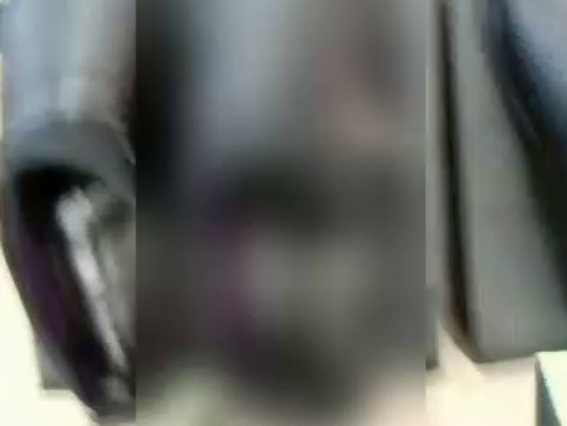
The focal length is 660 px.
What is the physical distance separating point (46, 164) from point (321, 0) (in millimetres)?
146

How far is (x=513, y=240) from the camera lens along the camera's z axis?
0.30 meters

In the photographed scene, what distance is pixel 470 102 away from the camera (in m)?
0.30

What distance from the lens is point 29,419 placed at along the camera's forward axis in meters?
0.39

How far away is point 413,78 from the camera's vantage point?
29.9 centimetres

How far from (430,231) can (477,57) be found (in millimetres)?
86

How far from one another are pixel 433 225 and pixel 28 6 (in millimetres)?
209

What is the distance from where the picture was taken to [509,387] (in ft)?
1.20

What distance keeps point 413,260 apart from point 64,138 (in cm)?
16.8

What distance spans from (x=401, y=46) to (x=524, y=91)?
0.201 ft

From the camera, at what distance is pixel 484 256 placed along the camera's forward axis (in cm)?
30.4

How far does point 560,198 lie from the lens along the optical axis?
0.28 m

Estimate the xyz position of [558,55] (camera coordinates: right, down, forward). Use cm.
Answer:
(11.2, -6.6, 25.0)

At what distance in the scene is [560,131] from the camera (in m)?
0.26

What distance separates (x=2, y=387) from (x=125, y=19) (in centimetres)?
25.9

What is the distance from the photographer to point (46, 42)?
0.813 feet

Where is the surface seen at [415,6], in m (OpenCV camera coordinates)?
(0.061, -0.097, 0.295)

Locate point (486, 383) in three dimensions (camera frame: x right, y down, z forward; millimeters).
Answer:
(118, 101, 367)
